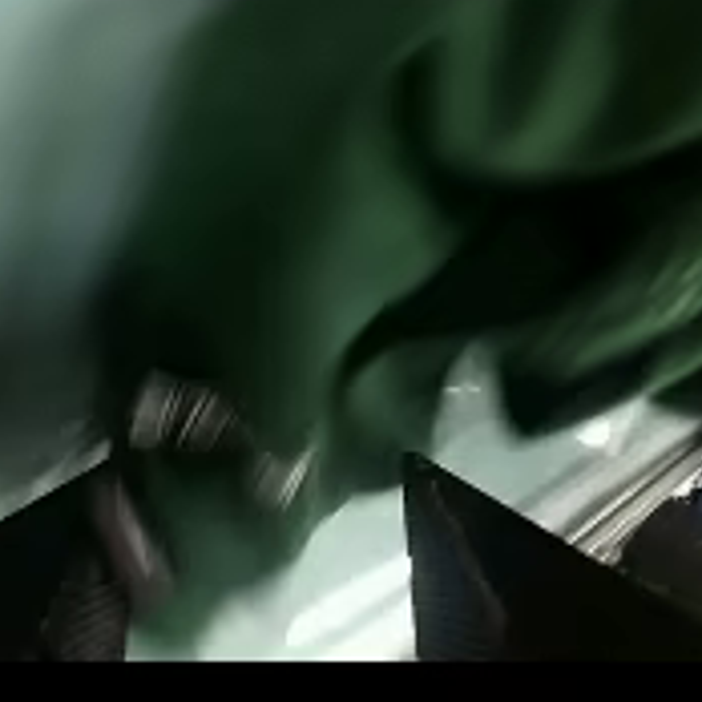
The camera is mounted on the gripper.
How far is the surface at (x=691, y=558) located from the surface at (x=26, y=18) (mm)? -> About 488 millimetres.
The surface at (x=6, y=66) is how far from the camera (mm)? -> About 106 millimetres.
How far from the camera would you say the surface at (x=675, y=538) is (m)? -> About 0.523 metres.
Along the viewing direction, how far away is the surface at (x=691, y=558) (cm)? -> About 51.9 centimetres.
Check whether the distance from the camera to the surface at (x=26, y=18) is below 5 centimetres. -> Nope.
